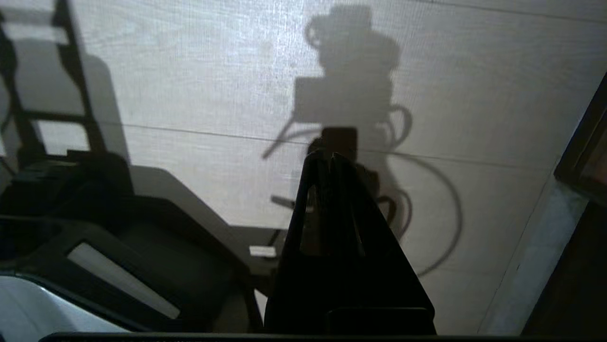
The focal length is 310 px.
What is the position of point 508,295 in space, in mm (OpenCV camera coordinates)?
(365, 219, 542)

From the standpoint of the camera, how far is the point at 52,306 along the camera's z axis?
0.24 m

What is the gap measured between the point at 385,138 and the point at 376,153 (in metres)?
0.02

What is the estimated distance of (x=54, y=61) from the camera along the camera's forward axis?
1.309 ft

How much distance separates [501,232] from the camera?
0.49 meters

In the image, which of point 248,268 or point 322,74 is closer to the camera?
point 322,74

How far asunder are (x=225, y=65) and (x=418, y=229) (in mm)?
377

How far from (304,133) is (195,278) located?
0.792ft

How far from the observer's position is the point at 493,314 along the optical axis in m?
0.56

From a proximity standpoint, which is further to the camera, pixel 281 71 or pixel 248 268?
pixel 248 268

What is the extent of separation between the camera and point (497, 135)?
1.399 feet

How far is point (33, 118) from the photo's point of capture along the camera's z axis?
0.43 meters

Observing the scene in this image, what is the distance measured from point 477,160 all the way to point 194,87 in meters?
0.41

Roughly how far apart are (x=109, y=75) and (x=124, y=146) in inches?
3.90

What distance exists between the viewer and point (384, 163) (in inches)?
17.54

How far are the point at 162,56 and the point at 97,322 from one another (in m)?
0.31

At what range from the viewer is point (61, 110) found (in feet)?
1.40

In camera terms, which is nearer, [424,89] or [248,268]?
[424,89]

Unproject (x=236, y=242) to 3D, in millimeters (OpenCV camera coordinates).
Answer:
(-111, 114, 506)

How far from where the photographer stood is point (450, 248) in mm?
502

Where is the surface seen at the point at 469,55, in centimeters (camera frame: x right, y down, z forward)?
(21.1, -15.0, 38.7)
